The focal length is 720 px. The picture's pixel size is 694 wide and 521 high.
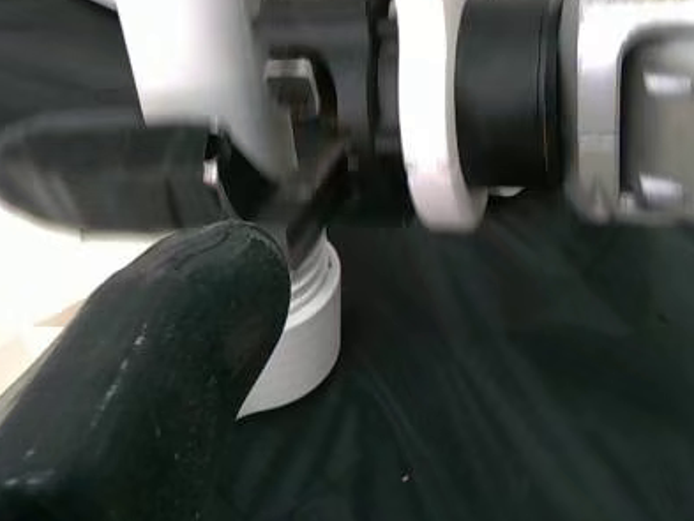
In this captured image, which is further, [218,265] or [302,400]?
[302,400]

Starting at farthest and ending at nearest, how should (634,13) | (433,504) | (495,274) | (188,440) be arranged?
(495,274) > (433,504) > (634,13) > (188,440)

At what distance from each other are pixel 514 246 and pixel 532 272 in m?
0.015

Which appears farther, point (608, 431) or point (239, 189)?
point (608, 431)

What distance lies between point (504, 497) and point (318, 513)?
4.6 centimetres

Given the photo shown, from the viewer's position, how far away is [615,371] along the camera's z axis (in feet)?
0.669

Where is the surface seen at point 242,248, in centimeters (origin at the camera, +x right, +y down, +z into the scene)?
(-1.3, -0.2, 9.0)

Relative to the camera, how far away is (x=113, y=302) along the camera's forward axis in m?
0.073

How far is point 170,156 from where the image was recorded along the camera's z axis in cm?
13.8

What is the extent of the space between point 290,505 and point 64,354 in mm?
129

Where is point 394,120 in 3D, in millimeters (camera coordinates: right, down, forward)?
(9, -27, 135)

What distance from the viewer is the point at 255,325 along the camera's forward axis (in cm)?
8.7

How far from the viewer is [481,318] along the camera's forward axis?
0.226 metres

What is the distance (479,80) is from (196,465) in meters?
0.085

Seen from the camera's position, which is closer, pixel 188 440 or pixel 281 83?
pixel 188 440

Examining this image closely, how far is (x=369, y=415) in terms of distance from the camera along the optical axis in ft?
0.667

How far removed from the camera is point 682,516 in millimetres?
172

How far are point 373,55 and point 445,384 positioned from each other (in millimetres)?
109

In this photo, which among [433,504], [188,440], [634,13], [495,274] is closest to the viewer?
[188,440]

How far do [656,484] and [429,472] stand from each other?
0.058 m

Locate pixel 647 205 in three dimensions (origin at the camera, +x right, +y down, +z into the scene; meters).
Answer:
(0.060, -0.011, 0.136)

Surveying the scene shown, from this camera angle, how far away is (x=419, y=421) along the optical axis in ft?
0.655

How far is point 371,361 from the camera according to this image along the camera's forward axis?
0.218 metres
